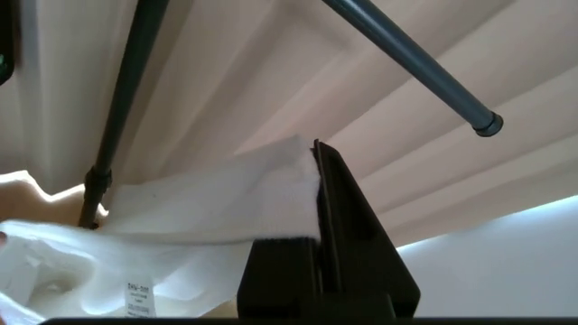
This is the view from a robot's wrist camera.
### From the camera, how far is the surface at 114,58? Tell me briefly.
Depth: 63.7 cm.

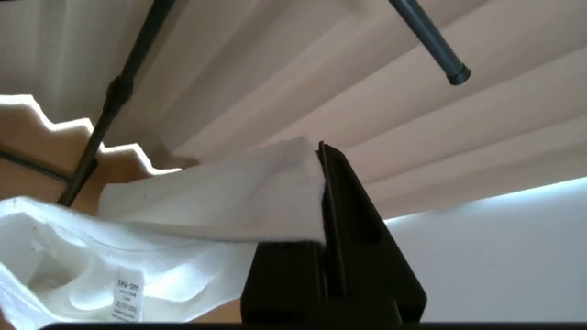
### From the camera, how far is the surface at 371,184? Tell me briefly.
Depth: 101.0 cm.

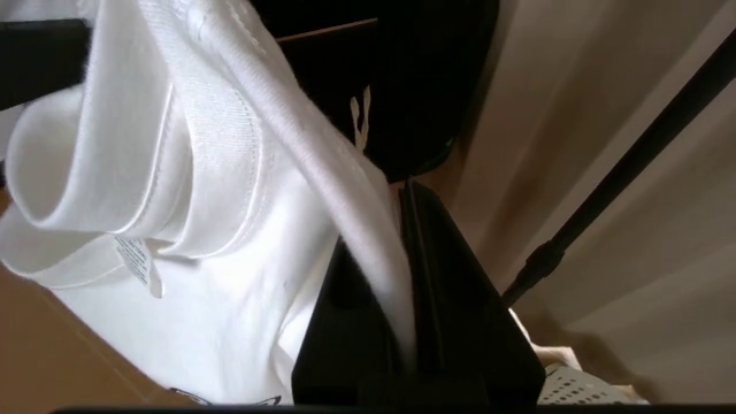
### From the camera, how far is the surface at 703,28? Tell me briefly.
Depth: 41.7 cm.

